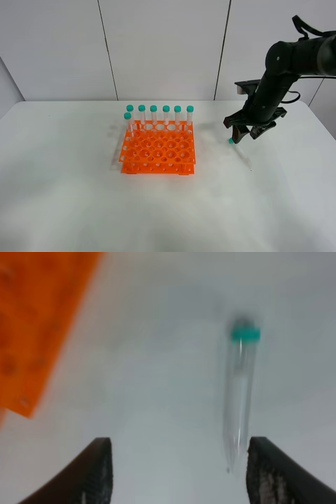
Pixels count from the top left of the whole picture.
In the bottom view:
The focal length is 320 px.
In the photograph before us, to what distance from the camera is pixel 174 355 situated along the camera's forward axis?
0.833ft

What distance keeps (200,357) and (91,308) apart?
95mm

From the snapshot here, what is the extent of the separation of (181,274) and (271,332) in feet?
0.273

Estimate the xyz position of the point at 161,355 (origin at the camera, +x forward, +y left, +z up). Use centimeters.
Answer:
(25.4, 0.6, 1.8)

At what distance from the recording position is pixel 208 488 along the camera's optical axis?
0.259 meters

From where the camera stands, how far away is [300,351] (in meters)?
0.249

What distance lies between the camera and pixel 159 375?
255 mm

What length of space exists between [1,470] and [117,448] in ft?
0.564

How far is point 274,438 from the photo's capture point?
0.254 meters

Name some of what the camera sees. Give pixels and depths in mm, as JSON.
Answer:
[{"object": "test tube", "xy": [239, 394], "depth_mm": 253}]

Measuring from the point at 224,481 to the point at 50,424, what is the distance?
5.84 inches

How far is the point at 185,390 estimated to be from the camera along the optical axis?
0.255m

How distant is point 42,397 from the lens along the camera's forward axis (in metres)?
0.263

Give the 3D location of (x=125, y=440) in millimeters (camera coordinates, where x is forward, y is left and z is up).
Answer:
(260, 36, -50)

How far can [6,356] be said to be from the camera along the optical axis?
21.9cm
